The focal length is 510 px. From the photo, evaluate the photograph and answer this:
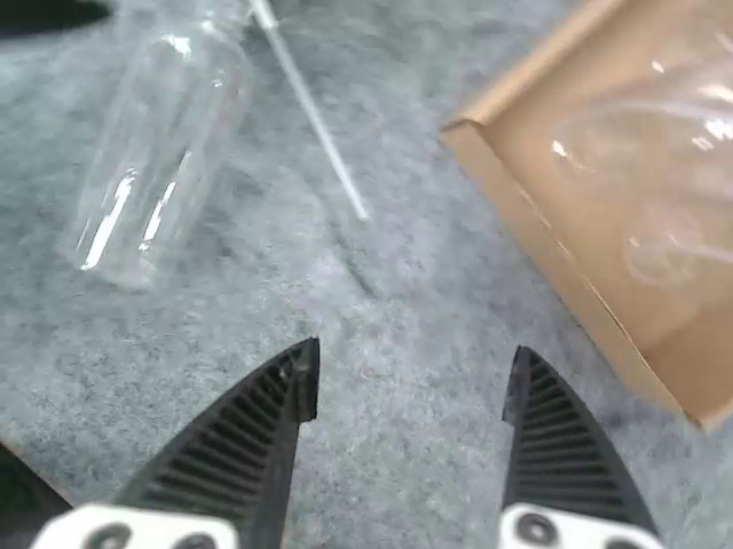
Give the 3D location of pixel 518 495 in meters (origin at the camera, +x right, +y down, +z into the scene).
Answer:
(0.023, 0.036, 0.085)

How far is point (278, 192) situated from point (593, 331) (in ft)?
0.505

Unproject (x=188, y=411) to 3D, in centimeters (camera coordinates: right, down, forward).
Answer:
(-8.5, 6.1, 23.4)

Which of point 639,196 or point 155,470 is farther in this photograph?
point 639,196

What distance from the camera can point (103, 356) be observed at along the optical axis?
226 mm

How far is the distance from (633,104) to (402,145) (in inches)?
4.22

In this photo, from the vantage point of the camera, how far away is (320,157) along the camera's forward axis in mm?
222

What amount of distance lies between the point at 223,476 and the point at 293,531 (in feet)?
0.605

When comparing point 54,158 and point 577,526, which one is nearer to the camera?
point 577,526

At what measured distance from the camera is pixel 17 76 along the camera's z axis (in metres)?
0.204

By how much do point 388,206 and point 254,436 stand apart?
14.6cm

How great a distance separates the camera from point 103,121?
0.210 metres

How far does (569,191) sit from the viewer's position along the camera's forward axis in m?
0.236

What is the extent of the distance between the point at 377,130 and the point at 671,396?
0.160 metres

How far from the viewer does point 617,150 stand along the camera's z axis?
0.236 metres

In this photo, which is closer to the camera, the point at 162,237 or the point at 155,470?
the point at 155,470

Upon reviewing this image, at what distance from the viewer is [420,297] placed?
0.237 meters

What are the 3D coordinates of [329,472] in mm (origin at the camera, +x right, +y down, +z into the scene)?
(-23, 94, 246)

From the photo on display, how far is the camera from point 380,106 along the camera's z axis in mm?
221

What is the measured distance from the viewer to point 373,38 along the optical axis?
21.6 centimetres

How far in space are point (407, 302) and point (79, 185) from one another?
5.77 inches
